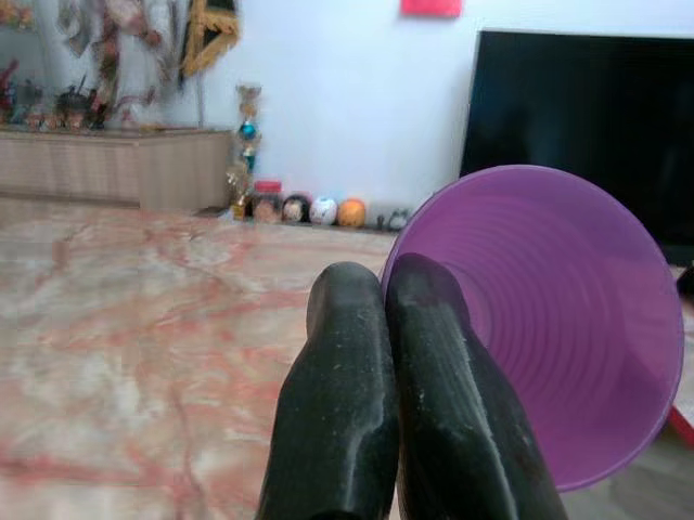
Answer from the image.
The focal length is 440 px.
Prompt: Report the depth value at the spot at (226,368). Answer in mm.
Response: 441

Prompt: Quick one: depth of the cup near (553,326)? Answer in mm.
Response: 136

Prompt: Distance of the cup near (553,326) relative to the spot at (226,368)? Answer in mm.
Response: 368

